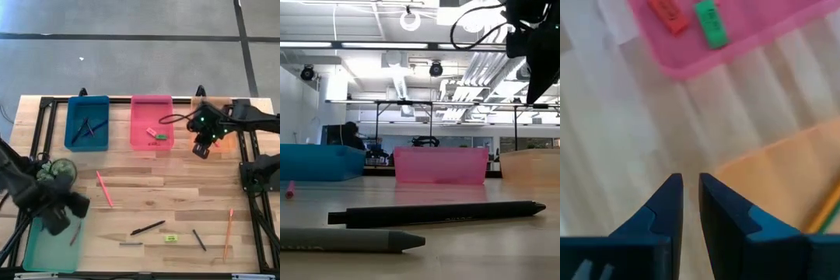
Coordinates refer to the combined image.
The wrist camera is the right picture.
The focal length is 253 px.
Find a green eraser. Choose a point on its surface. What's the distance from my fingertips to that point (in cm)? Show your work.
Where the fingertips would meet: at (693, 184), depth ≈ 10.9 cm
Green eraser: at (709, 22), depth ≈ 25.6 cm
Ahead = object depth - fingertip depth = 25.6 - 10.9 = 14.7 cm
Right of the fingertips ≈ 3.1 cm
Down from the fingertips ≈ -14.0 cm
Straight-line distance = √(ahead² + right² + down²) = √(14.7² + 3.1² + (-14.0)²) = 20.5 cm
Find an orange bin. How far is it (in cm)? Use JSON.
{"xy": [820, 179], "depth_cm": 25.4}
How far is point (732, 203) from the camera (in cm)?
7.6
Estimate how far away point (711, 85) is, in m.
0.262
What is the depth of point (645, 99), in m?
0.265
